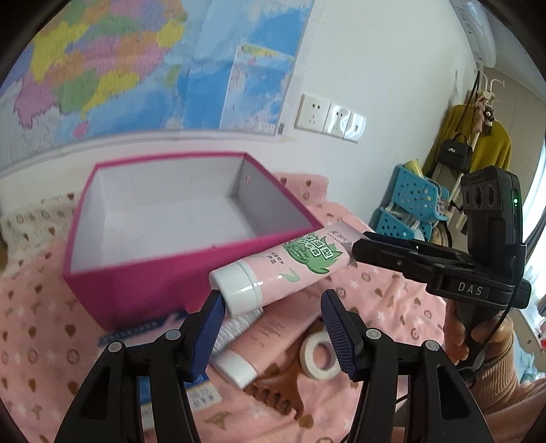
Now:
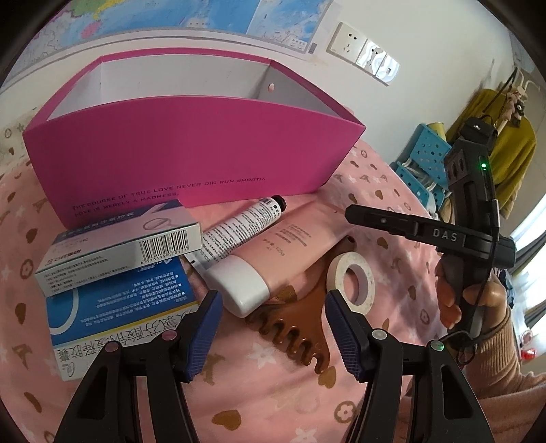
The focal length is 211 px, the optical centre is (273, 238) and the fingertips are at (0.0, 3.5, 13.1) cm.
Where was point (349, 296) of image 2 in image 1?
[322, 364]
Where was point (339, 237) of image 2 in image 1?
[313, 318]
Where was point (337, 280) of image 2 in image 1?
[307, 356]
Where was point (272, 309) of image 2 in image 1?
[261, 380]
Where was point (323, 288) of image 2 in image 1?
[297, 363]
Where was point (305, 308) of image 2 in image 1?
[285, 378]
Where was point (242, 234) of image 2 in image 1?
[235, 331]
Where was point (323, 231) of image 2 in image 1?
[298, 318]
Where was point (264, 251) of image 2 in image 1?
[251, 346]
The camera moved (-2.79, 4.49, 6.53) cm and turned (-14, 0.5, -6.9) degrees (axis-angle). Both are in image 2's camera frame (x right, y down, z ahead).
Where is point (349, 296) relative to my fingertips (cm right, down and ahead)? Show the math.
In image 1: (322, 364)
Lens distortion: noticeable, but triangulation still works here
Corrected for the turn = (322, 364) rotated by (14, -0.5, 6.9) degrees = (304, 306)
Shift in x = 304 - 349 = -45 px
Pixels from centre = 304 - 273 = 31 px
Depth = (focal length * move right - pixels from centre * move ahead) / shift = (211 * (-2.79) - 31 * 6.53) / (-45) = (-588.69 - 202.43) / (-45) = -791.12 / (-45) = 17.6 cm
Right of the camera ~ 6.8 cm
Down from the camera ~ 5.2 cm
Offset = (right, down, depth) - fingertips = (6.8, 5.2, 17.6) - (0.0, 3.5, 13.1) = (6.8, 1.7, 4.5) cm
Between the fingers? no
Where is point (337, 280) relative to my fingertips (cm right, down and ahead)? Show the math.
In image 1: (307, 356)
Lens distortion: noticeable, but triangulation still works here
Corrected for the turn = (307, 356) rotated by (14, -0.5, 6.9) degrees = (292, 298)
Shift in x = 292 - 337 = -45 px
Pixels from centre = 292 - 273 = 19 px
Depth = (focal length * move right - pixels from centre * move ahead) / shift = (211 * (-2.79) - 19 * 6.53) / (-45) = (-588.69 - 124.07) / (-45) = -712.76 / (-45) = 15.8 cm
Right of the camera ~ 5.0 cm
Down from the camera ~ 3.3 cm
Offset = (right, down, depth) - fingertips = (5.0, 3.3, 15.8) - (0.0, 3.5, 13.1) = (5.0, -0.2, 2.7) cm
Between the fingers? no
